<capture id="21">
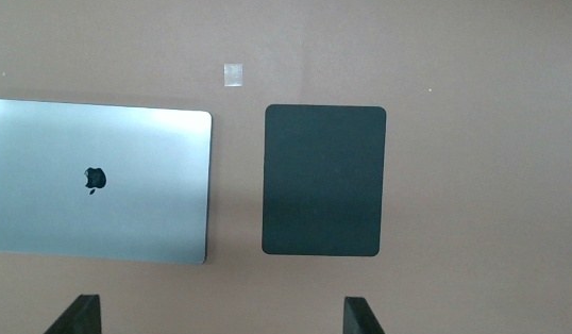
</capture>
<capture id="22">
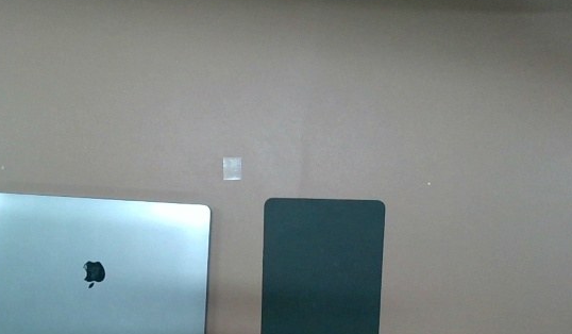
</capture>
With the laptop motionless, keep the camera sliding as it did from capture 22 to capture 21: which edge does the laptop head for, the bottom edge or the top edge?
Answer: The top edge.
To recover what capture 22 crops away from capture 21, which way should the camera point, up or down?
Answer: Down.
